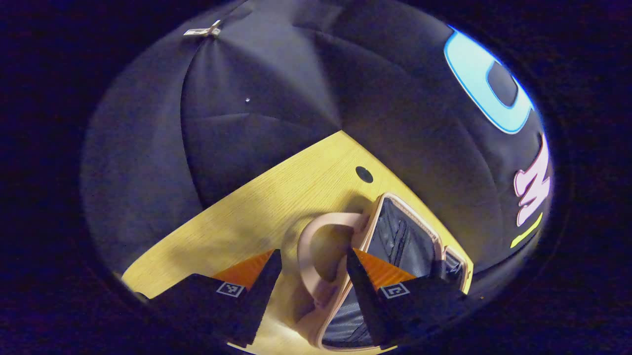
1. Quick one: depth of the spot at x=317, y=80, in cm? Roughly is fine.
35 cm
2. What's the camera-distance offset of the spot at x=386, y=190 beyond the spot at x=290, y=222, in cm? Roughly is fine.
18 cm
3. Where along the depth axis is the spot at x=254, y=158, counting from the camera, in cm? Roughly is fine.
45 cm
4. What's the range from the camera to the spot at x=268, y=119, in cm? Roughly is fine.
39 cm
